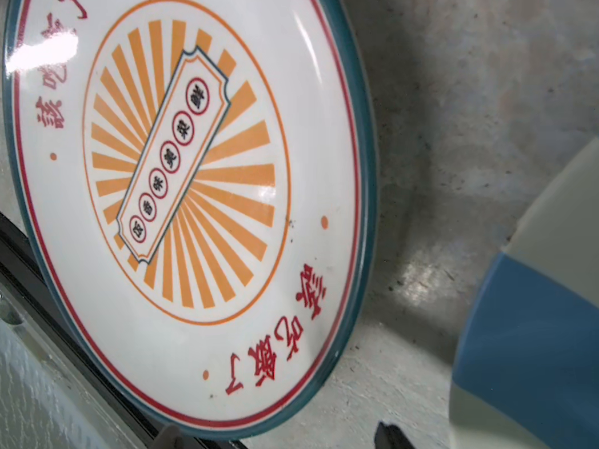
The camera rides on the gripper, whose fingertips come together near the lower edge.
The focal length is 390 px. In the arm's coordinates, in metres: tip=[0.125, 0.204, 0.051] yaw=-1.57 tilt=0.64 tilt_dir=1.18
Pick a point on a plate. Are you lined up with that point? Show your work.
Plate: pixel (188, 99)
Where the gripper would land, going straight down: (355, 355)
Error right in the picture ≈ -0.067 m
Error up in the picture ≈ 0.082 m
Picture right, in the arm's axes = (cos(yaw), sin(yaw)) = (cos(-1.57), sin(-1.57)) = (0.001, -1.000)
Picture up, in the arm's axes = (-sin(yaw), cos(yaw)) = (1.000, 0.001)
Move = error right × picture right + error up × picture up = -0.067 × (0.001, -1.000) + 0.082 × (1.000, 0.001) = (0.082, 0.067) m
New position = tip + move = (0.125, 0.204) + (0.082, 0.067) = (0.207, 0.271) m
Length of the move = √(0.082² + 0.067²) = 0.106 m
Lined up (within 0.02 m)? 0.106 ≥ 0.02, so no
